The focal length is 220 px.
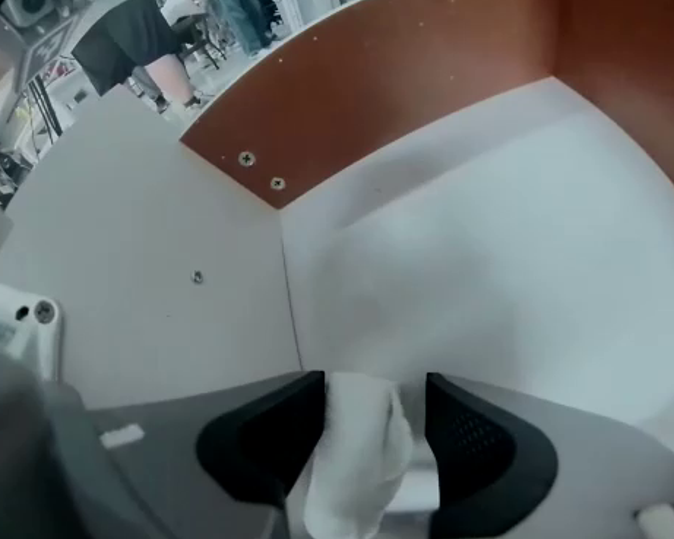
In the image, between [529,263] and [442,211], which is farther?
[442,211]

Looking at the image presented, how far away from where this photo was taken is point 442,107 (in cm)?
11.2

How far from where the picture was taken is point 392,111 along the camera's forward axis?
116mm

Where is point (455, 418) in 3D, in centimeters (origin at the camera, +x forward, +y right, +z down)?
(5.9, 3.8, 5.1)

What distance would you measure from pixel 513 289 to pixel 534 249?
0.024m

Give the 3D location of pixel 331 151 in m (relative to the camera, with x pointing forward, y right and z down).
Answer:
(0.138, -0.006, -0.079)

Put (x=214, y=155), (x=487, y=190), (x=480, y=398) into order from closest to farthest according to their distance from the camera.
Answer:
1. (x=480, y=398)
2. (x=487, y=190)
3. (x=214, y=155)

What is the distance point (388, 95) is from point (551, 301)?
0.144 metres

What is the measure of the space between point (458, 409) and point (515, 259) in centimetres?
7.8

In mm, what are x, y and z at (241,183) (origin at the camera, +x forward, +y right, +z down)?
(150, -69, -60)

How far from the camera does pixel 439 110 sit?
0.375 feet

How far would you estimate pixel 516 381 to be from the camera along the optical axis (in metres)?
0.082

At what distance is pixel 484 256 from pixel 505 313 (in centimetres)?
3.1

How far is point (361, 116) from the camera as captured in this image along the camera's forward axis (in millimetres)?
118

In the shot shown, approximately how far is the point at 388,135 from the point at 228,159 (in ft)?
0.347

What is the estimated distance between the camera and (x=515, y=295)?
8.5cm

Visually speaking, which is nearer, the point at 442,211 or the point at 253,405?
the point at 253,405

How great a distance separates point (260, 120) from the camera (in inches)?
4.50

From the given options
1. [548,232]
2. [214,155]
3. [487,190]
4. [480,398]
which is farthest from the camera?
[214,155]

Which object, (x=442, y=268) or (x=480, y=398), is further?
(x=442, y=268)

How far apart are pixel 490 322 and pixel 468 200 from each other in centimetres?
6.7

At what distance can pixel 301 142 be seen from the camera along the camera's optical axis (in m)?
0.130

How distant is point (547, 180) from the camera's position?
82 mm
